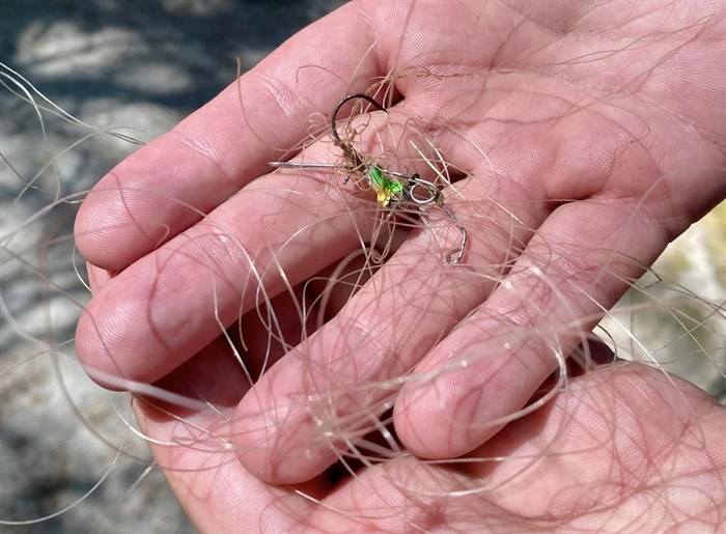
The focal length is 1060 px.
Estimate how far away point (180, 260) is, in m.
0.165
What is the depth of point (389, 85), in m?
0.191
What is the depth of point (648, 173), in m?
0.178
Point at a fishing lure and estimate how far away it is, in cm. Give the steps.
Location: (385, 179)
Opposite edges: (331, 136), (468, 237)
Size in pixels = √((468 - 331)² + (237 - 136)²) = 170 px
Physical size ≈ 2.9 cm
Depth = focal length · physical size / size in pixels = 1060 · 2.9 / 170 = 18.1 cm
